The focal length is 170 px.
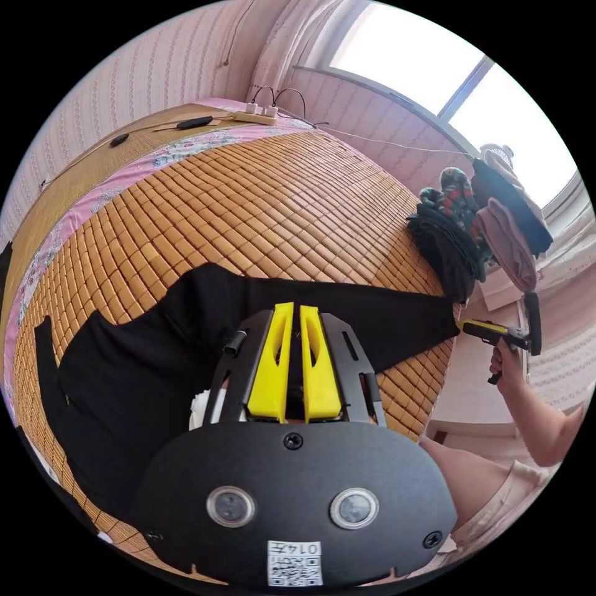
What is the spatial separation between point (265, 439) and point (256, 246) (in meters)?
0.27

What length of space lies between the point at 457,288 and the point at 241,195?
0.56 metres

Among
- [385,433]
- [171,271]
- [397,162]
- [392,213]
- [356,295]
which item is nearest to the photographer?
[385,433]

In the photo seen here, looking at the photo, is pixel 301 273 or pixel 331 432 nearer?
pixel 331 432

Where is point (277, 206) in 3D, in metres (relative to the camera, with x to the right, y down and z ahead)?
(-0.045, -0.194, 0.312)

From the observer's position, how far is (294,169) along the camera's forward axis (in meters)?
0.39

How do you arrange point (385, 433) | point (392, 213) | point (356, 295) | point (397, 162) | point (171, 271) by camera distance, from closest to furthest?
point (385, 433) < point (171, 271) < point (356, 295) < point (392, 213) < point (397, 162)

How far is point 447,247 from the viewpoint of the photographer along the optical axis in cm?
34.4

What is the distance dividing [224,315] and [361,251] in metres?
0.28

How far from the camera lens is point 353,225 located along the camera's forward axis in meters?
0.35

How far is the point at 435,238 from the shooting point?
360mm

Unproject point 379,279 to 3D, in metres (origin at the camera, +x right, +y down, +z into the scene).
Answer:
(0.151, -0.048, 0.314)

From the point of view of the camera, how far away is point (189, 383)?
16.9 centimetres

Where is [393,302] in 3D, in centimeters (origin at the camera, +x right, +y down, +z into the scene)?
(17.5, -0.5, 30.0)

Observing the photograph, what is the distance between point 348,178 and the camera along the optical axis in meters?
0.44

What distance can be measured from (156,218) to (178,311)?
20.5 centimetres

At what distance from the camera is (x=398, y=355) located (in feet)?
0.86

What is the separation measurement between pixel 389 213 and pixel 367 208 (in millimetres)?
92

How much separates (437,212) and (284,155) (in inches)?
18.23

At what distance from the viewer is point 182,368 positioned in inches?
6.76

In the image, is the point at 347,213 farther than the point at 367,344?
Yes

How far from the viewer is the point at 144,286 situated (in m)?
0.19

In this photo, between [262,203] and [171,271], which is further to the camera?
[262,203]
